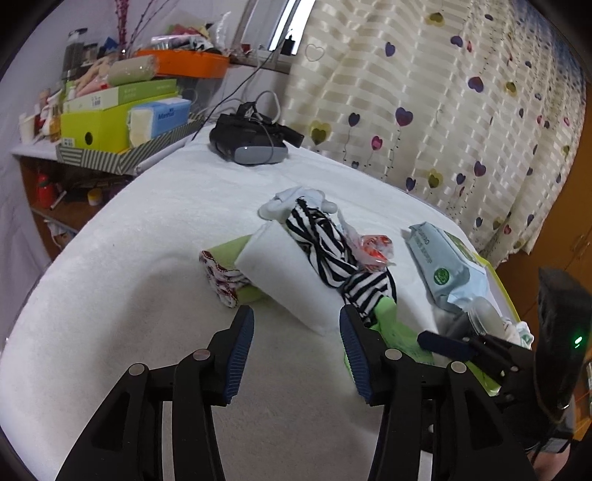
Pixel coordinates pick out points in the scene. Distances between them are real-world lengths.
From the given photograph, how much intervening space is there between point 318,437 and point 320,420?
0.53 inches

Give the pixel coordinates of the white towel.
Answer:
(285, 274)

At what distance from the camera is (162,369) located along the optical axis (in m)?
0.069

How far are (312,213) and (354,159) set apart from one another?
1.876 ft

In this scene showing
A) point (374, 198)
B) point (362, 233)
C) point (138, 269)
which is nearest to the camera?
point (138, 269)

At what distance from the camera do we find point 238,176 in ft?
1.090

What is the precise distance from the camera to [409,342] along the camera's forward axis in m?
0.190

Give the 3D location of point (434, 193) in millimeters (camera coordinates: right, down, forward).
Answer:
(538, -225, 746)

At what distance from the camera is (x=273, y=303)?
7.58 inches

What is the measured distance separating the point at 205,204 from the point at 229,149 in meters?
0.137

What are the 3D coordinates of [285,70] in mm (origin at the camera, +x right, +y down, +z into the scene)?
(-33, -588, 568)

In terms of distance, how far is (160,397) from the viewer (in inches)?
2.38

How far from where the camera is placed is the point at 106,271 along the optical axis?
14.9cm

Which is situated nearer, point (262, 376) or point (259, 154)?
point (262, 376)

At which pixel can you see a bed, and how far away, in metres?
(148, 229), 0.201 metres

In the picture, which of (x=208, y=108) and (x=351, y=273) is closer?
(x=351, y=273)

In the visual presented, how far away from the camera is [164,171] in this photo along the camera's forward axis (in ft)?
0.937

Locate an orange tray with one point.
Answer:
(189, 63)

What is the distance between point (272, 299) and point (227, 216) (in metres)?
0.119

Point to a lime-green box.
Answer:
(100,130)

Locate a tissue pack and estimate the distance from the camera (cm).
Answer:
(163, 118), 31.1 cm

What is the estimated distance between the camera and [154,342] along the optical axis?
13.1 centimetres

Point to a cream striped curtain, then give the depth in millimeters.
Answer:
[426, 93], 499 millimeters
